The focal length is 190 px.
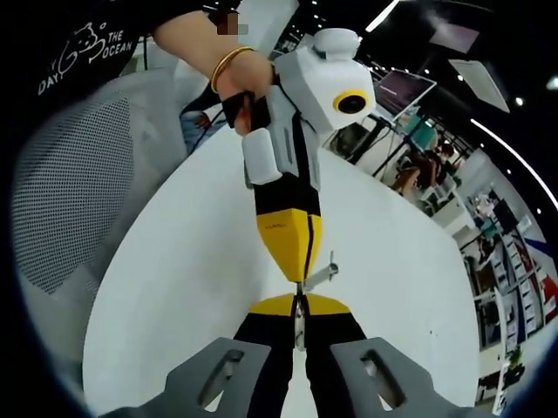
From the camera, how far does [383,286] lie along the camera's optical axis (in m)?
0.289

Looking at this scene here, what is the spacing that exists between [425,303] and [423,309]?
1.00 inches

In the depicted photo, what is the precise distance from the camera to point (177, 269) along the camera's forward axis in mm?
173

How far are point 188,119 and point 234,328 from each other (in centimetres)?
92.3

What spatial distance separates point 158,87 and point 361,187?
501 millimetres

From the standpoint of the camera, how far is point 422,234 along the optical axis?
19.73 inches

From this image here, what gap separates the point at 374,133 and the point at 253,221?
2.408ft

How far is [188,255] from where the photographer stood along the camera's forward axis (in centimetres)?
18.9

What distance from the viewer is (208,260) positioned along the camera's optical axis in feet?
0.647

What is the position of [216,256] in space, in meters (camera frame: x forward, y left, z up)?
(0.205, 0.089, -0.052)

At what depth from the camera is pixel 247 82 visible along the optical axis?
12.0 cm

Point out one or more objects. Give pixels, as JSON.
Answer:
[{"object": "cotter pin", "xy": [299, 329]}]

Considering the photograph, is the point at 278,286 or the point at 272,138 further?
the point at 278,286

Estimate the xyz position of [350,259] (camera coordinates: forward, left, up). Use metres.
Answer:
(0.297, -0.103, -0.079)

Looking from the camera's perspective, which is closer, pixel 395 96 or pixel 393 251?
pixel 393 251

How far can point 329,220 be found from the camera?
331 mm

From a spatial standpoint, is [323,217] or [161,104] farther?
[323,217]

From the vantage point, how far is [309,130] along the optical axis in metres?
0.155
